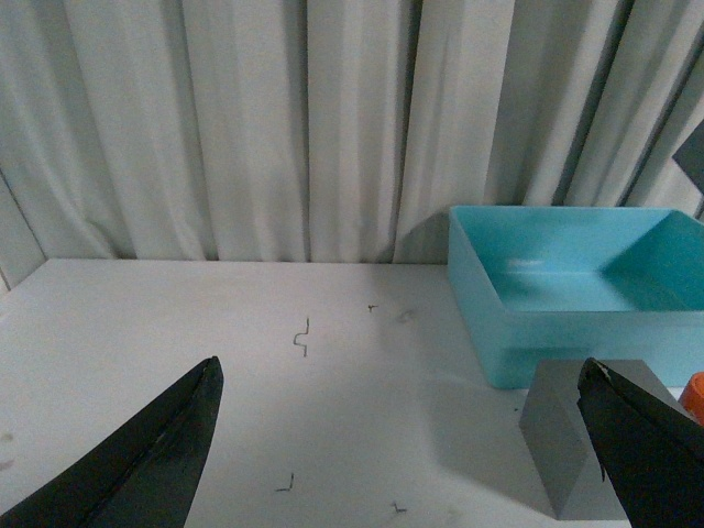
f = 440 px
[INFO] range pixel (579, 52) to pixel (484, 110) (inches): 4.5
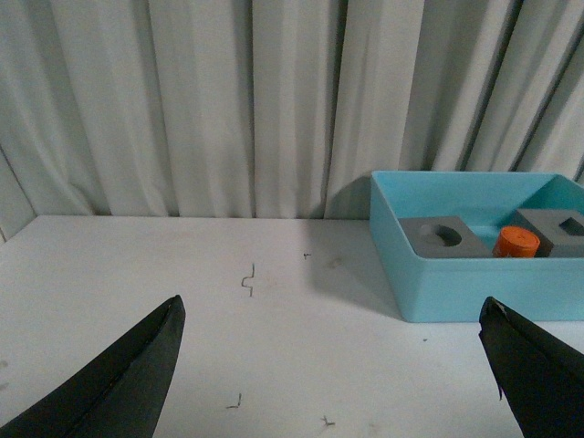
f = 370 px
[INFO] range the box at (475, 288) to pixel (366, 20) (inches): 13.9
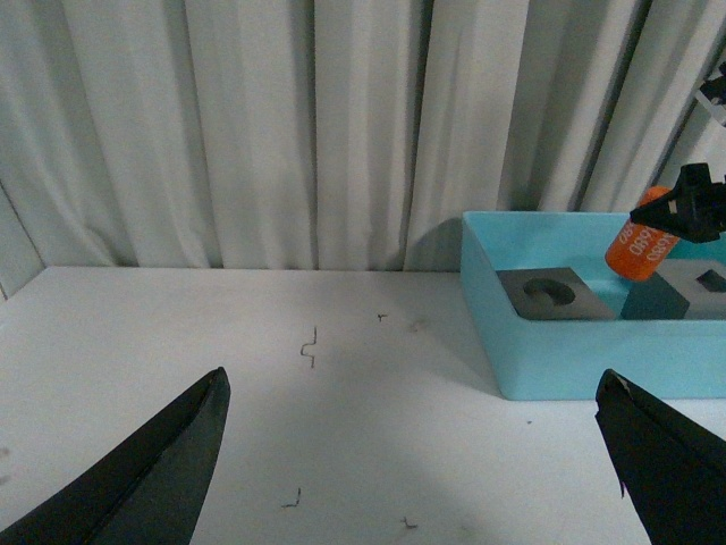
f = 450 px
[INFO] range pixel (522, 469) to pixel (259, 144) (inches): 17.2
